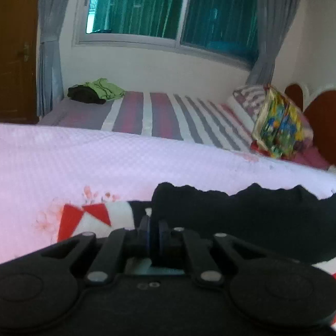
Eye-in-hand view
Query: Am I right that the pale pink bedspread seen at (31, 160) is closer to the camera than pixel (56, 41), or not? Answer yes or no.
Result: yes
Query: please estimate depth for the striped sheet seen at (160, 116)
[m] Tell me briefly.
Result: The range from the camera to the striped sheet seen at (160, 116) is 1.090 m.
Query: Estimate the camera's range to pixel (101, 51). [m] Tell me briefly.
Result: In camera coordinates, pixel (101, 51) has a depth of 1.280 m.
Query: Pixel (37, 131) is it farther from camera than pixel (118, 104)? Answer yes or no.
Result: no
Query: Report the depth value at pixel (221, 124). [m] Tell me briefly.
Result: Looking through the camera, pixel (221, 124) is about 1.179 m away.
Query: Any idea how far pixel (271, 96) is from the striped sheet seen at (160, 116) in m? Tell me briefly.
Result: Pixel (271, 96) and the striped sheet seen at (160, 116) sit about 0.774 m from each other.
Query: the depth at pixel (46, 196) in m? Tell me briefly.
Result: The z-distance from the camera to pixel (46, 196) is 0.169 m.
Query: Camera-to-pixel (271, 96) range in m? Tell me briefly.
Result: The camera sees pixel (271, 96) at a depth of 1.113 m.
